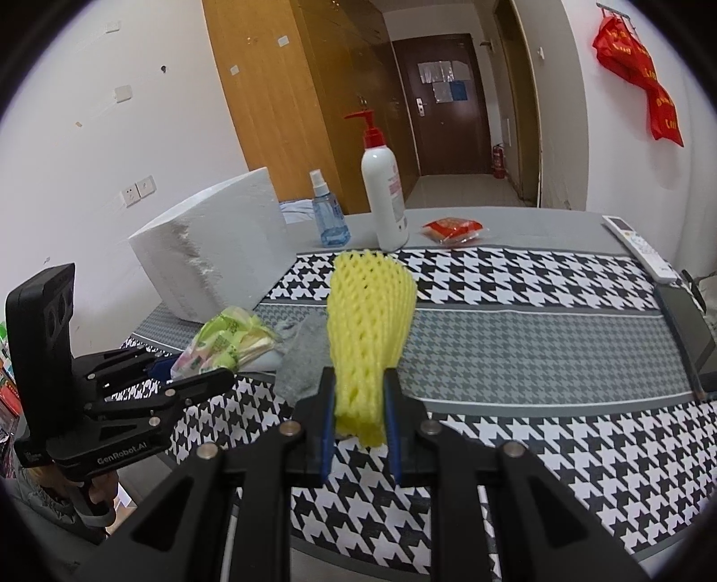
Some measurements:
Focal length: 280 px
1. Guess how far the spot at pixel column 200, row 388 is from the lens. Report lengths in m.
0.150 m
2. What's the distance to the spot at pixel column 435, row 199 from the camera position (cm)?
263.6 cm
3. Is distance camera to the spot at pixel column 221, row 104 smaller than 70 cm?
nope
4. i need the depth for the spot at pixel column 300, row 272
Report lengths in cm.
40.0 cm
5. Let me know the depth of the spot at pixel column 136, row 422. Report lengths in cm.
10.2 cm
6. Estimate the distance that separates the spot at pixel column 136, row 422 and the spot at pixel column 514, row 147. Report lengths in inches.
126.2 in
